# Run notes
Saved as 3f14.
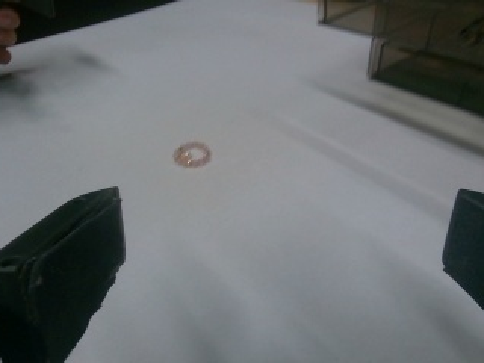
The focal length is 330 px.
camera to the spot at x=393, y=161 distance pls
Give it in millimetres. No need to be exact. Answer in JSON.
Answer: {"answer_mm": 210}
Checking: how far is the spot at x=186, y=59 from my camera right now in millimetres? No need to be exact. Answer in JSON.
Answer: {"answer_mm": 379}
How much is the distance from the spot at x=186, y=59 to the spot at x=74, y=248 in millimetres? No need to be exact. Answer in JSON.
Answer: {"answer_mm": 349}
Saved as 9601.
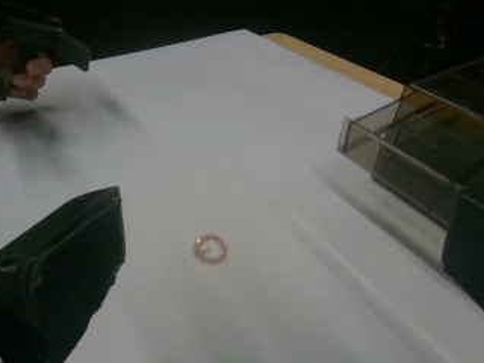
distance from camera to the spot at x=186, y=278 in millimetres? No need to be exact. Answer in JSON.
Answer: {"answer_mm": 243}
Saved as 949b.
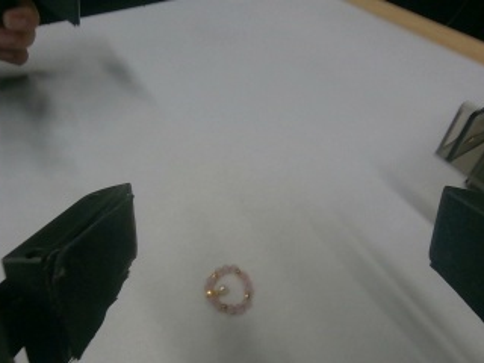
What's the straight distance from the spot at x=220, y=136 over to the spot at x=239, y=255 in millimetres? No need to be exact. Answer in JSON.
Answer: {"answer_mm": 110}
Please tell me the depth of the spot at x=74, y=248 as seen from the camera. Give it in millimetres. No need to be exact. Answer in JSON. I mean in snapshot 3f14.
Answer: {"answer_mm": 67}
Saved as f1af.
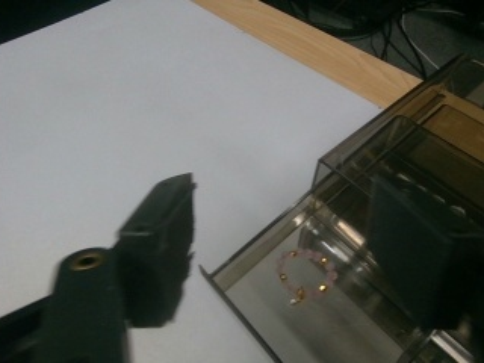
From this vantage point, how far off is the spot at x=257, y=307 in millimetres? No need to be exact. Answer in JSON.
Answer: {"answer_mm": 217}
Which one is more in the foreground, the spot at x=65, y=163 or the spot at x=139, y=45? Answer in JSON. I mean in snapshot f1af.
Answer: {"answer": "spot at x=65, y=163"}
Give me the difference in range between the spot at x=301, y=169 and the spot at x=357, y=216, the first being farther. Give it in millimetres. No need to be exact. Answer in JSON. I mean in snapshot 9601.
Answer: {"answer_mm": 48}
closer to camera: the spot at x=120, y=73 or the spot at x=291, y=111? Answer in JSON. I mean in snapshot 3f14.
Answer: {"answer": "spot at x=291, y=111"}
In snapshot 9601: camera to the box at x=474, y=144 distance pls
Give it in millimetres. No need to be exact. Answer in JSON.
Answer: {"answer_mm": 238}
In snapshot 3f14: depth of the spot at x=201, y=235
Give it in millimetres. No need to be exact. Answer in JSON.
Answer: {"answer_mm": 183}
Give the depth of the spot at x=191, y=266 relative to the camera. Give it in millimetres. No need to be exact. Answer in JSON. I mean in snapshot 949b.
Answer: {"answer_mm": 193}
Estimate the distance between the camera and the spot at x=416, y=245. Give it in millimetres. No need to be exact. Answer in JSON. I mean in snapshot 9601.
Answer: {"answer_mm": 269}
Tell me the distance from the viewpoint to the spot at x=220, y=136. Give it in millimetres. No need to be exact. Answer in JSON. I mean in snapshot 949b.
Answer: {"answer_mm": 270}
